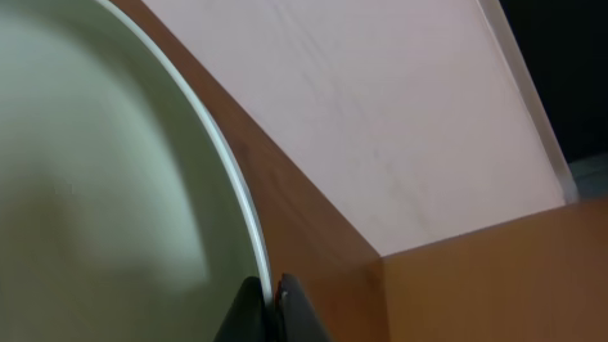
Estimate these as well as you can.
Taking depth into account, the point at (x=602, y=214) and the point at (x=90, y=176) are 91.2 cm apart.
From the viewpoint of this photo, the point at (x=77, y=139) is 10.5 cm away.
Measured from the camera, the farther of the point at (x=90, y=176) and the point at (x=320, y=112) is the point at (x=320, y=112).
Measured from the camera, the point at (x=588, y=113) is 71.6 cm away.
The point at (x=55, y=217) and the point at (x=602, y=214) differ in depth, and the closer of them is the point at (x=55, y=217).
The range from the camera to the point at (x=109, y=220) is 10.7 cm.
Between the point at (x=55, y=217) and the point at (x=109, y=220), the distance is 1.8 cm.
